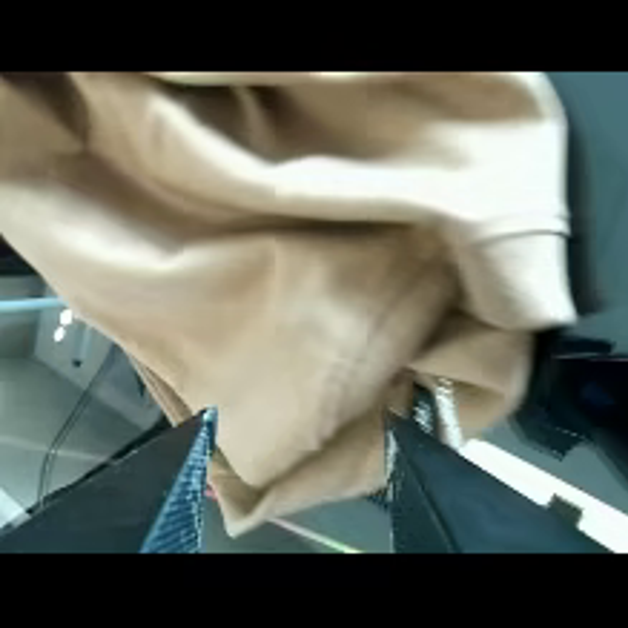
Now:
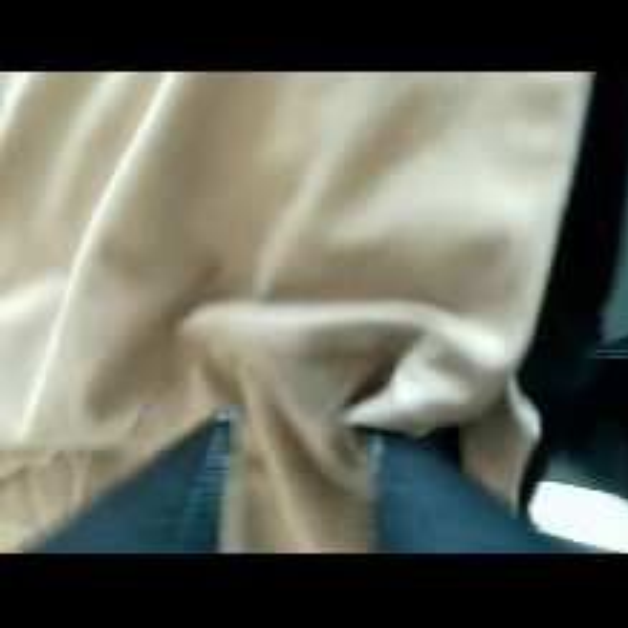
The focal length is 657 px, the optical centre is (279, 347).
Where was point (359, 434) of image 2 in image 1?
on the gripper
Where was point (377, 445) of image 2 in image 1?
on the gripper
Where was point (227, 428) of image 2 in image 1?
on the gripper
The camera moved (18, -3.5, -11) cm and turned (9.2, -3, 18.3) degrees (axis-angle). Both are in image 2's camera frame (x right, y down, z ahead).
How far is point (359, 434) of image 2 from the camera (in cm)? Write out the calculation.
In image 1: it moves with the camera, so can't triangulate
Depth by eye ~ 15.8 cm
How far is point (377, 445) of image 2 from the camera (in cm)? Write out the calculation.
In image 1: it moves with the camera, so can't triangulate
Depth by eye ~ 14.4 cm
